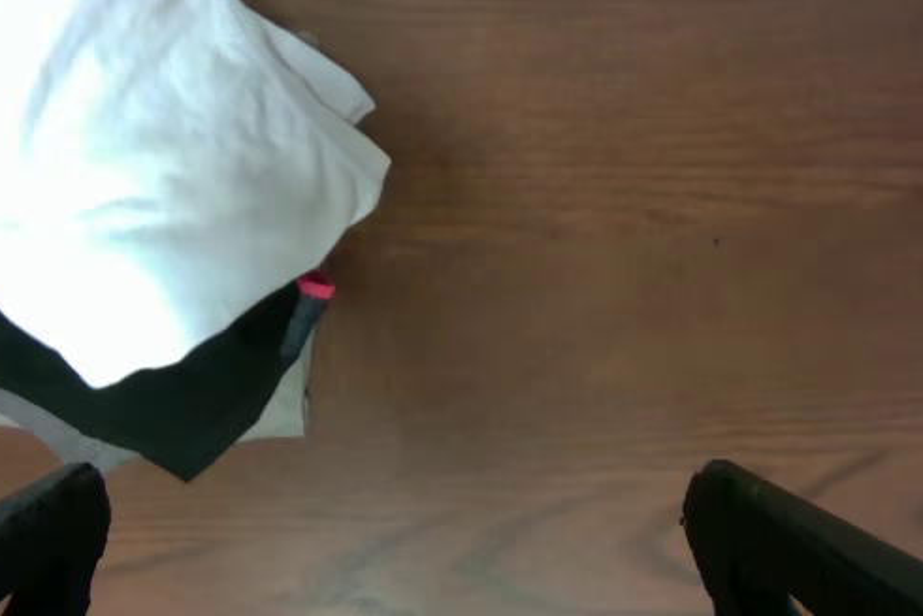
Can you tell me the distance from the gripper's fingers to the black garment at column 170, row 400? A rough figure will do. 25 centimetres, roughly.
Quick one: is the white T-shirt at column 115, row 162 leftward of the tool tip? Return a boolean. True
Given the gripper's current pointing direction, how far ahead of the fingertips is the white T-shirt? A rough figure will do. Approximately 20 centimetres.
